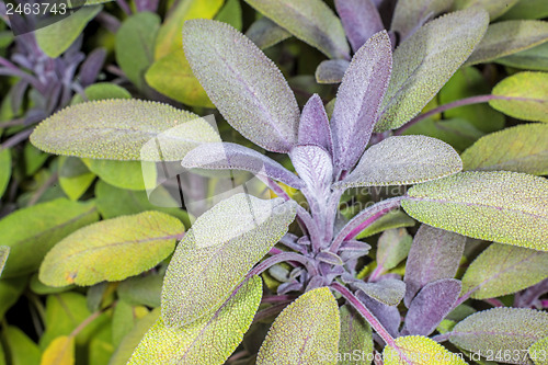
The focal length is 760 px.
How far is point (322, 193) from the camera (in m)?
0.229
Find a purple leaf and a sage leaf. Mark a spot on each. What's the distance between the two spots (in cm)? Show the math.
Purple leaf: pixel (361, 100), depth ≈ 21.5 cm
Sage leaf: pixel (123, 132), depth ≈ 23.6 cm
Offset across the image ≈ 7.2 cm
Depth offset = 23.6 - 21.5 = 2.1 cm
Total distance = √(offset across the image² + depth offset²) = √(7.2² + 2.1²) = 7.5 cm
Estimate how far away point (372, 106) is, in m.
0.211
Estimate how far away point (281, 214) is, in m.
0.213
